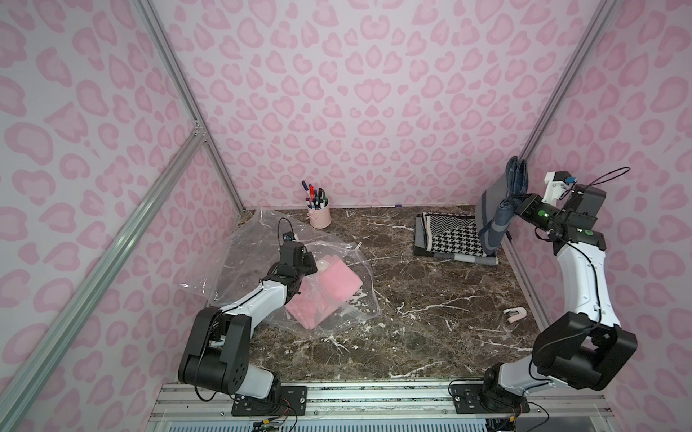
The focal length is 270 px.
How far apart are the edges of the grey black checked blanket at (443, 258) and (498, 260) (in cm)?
20.2
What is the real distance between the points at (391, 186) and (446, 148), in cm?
26.8
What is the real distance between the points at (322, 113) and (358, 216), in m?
0.452
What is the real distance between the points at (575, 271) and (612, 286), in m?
0.382
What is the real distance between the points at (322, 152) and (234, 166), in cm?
37.0
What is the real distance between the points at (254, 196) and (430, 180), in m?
0.793
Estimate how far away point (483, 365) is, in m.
0.808
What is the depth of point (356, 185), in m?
1.191
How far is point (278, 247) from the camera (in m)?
0.719
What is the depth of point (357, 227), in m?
1.161
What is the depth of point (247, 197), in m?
1.238
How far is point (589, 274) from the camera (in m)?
0.485
